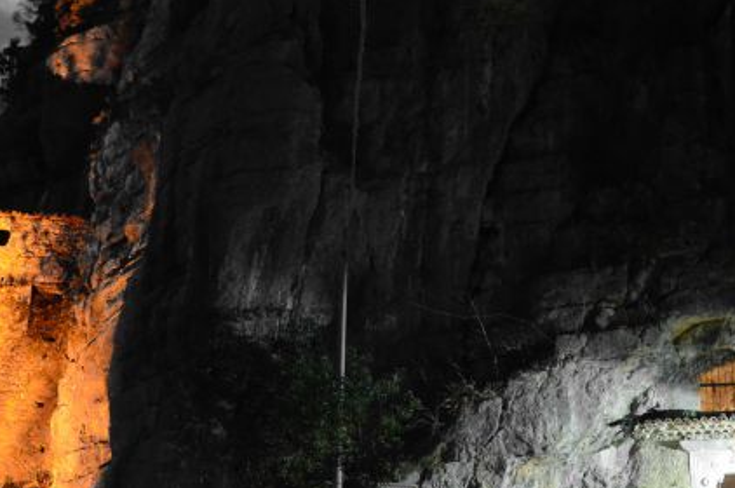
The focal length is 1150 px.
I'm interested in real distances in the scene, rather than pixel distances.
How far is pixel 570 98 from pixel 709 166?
354cm

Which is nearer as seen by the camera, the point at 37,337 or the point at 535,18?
the point at 535,18

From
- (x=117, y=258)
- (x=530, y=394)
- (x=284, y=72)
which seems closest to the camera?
(x=530, y=394)

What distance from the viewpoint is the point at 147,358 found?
25.9 metres

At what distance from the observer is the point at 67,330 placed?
3574 centimetres

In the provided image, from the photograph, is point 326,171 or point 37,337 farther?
point 37,337

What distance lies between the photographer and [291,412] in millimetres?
21889

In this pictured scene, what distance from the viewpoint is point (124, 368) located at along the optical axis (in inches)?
1040

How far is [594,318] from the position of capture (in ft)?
72.2

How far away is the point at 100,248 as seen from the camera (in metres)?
32.4

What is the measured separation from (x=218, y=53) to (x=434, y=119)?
5832 millimetres

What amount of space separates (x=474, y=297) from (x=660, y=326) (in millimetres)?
4005

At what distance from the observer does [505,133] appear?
24829 millimetres

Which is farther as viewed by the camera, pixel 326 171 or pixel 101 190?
pixel 101 190

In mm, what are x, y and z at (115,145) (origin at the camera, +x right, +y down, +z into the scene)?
(-6707, -2634, 32184)

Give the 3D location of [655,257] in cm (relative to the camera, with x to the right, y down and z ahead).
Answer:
(566, 25, 2212)

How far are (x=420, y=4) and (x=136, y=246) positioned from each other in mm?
9849

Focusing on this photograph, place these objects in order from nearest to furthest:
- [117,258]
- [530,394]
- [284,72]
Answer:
[530,394], [284,72], [117,258]

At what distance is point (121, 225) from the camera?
103 ft

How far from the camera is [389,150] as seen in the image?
25.3 m

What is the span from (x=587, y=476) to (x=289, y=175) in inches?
357

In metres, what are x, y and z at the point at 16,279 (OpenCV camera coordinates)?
(-10.35, 1.09, 35.78)

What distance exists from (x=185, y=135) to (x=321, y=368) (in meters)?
7.85
